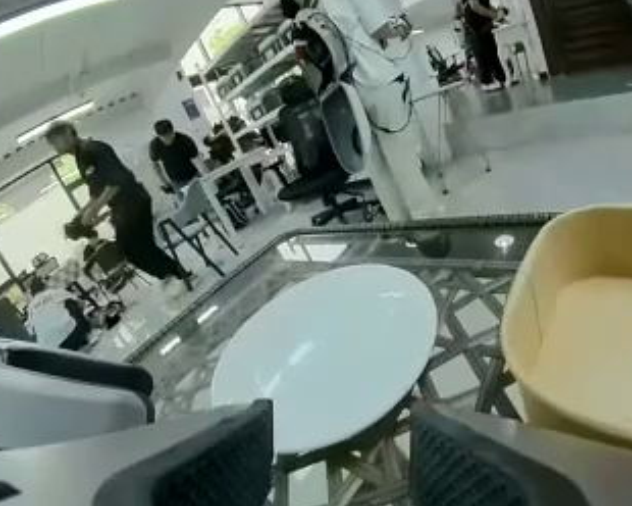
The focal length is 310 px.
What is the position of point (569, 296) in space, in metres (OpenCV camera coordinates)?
(0.129, 0.023, 0.128)

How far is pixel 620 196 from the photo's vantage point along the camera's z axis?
1.09 m

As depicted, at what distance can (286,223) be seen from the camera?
9.962 feet

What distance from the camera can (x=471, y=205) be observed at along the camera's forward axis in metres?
1.68

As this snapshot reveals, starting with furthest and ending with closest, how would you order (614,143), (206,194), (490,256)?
(206,194), (614,143), (490,256)

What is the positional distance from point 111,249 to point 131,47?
8.775ft

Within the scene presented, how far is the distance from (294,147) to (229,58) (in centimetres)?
165.9

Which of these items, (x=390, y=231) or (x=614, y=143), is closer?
(x=390, y=231)

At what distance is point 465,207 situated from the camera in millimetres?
1699

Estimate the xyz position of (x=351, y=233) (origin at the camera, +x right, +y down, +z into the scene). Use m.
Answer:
(0.041, -0.022, 0.353)

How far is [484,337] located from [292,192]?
190.4 centimetres

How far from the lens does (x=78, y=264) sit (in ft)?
9.59

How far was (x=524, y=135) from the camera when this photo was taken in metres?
2.04

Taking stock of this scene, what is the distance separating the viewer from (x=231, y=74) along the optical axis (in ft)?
9.89

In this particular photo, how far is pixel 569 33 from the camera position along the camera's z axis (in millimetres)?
2807

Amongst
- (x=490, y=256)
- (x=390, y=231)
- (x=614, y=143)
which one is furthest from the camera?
(x=614, y=143)

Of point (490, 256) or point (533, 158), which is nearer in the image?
point (490, 256)

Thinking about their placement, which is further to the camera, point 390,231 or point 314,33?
point 314,33

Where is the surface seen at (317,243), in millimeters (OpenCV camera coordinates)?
(1, -11, 374)

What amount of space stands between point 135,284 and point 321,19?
3.67m

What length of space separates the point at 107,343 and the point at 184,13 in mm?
3806

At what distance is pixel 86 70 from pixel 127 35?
77.6cm

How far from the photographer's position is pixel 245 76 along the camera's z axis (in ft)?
9.53
